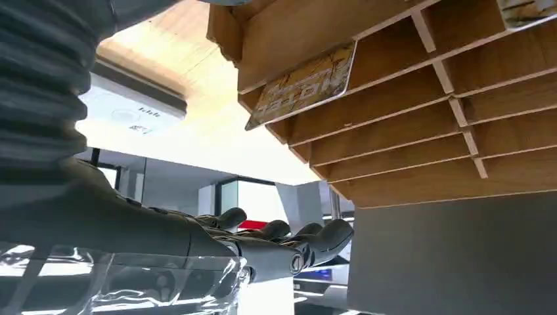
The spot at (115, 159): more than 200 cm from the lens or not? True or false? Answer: true
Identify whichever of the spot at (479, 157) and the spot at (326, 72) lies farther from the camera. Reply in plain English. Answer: I'd go with the spot at (479, 157).
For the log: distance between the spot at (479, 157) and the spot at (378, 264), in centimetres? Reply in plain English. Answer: ~19.3 cm
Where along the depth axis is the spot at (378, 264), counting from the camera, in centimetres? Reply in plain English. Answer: Close to 31.6 cm.
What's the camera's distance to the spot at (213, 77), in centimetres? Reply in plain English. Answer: The spot at (213, 77) sits about 29.6 cm away.
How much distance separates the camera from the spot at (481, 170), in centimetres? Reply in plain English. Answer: 17.3 cm or so.
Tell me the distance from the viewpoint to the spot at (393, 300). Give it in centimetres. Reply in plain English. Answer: Approximately 29.3 cm.
